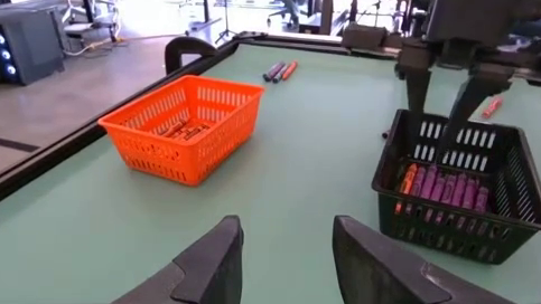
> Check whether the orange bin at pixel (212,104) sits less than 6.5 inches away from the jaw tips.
no
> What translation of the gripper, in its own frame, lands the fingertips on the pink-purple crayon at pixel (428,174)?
6.5 inches right / 2.9 inches down / 9.7 inches forward
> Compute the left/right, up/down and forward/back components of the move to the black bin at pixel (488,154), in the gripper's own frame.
8.9 inches right / 2.2 inches down / 10.0 inches forward
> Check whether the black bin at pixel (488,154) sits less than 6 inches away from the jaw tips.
no
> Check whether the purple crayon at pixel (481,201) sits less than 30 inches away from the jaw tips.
yes
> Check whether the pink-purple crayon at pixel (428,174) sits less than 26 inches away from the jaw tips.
yes
